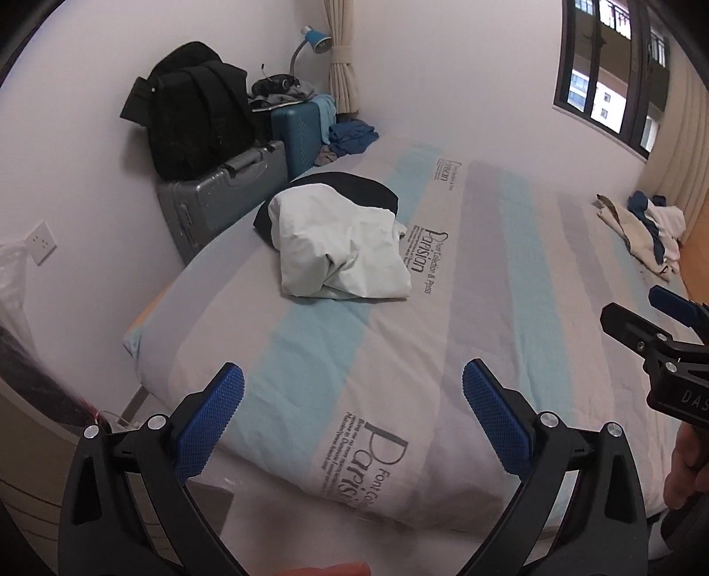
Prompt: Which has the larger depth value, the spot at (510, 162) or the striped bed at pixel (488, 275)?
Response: The spot at (510, 162).

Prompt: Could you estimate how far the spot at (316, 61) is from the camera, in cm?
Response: 94.4 cm.

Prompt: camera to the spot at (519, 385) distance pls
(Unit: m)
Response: 0.384 m.

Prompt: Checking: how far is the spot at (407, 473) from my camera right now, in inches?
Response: 11.6 in.

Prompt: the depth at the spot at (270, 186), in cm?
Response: 89.6 cm.

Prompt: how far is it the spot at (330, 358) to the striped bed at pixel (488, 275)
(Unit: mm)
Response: 415 mm.

